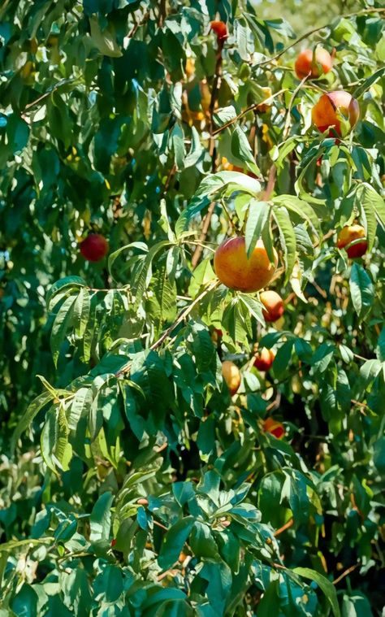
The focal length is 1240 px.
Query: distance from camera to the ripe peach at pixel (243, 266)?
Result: Maybe 1.39 m.
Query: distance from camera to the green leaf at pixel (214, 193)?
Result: Maybe 1.34 m.
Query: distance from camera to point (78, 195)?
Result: Maybe 2.06 m.
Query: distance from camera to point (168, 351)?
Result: Maybe 1.48 m.
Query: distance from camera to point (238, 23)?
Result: Maybe 1.90 m.
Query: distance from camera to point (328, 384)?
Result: Maybe 1.81 m.
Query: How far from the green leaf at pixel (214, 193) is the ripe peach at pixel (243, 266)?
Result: It comes to 0.10 m.
